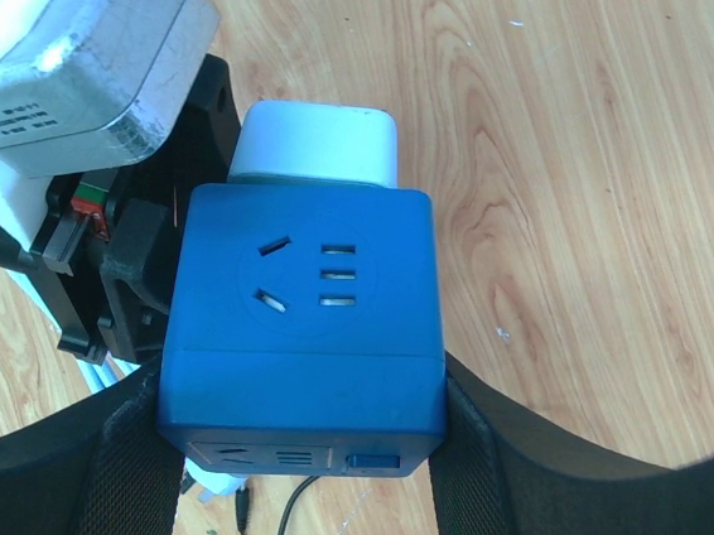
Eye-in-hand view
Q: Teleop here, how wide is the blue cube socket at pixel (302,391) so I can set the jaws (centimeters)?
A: 5.7 centimeters.
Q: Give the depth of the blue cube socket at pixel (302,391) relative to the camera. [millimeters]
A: 108 millimeters.
